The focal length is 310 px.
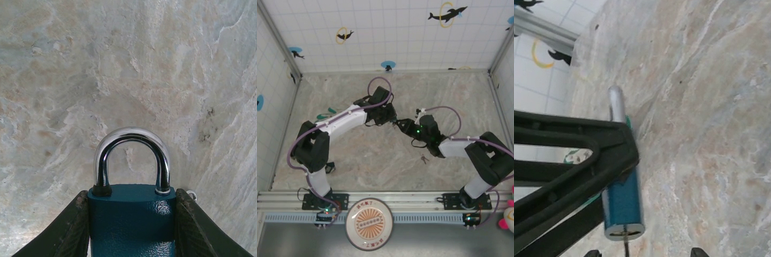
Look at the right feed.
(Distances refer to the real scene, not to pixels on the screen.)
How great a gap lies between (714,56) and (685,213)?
13.5cm

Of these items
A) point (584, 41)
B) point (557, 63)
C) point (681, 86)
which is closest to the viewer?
point (681, 86)

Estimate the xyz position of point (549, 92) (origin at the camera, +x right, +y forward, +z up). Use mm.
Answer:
(-224, 753, 86)

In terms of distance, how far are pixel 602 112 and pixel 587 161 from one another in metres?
0.377

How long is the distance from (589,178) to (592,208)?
4.1cm

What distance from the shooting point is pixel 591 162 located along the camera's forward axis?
0.098m

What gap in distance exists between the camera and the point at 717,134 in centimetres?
24.2

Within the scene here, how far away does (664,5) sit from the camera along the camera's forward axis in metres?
0.384

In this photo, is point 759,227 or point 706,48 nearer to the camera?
point 759,227

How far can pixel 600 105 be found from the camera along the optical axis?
0.486 metres

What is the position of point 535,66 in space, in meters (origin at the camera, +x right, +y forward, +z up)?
(-0.255, 0.749, 0.148)

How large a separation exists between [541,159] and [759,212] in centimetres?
59.1

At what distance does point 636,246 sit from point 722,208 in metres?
0.116

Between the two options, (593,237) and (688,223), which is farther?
(593,237)

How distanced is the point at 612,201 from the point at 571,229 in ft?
0.129

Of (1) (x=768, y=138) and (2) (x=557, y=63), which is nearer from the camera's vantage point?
(1) (x=768, y=138)

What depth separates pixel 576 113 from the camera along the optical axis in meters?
0.588

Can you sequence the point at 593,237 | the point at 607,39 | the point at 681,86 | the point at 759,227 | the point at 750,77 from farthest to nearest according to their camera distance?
the point at 607,39 → the point at 593,237 → the point at 681,86 → the point at 750,77 → the point at 759,227

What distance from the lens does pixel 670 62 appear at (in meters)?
0.337

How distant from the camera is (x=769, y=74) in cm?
21.5

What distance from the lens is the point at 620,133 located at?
0.348 feet

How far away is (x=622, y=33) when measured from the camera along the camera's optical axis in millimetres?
486

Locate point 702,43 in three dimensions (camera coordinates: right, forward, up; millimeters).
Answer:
(55, 294, 78)
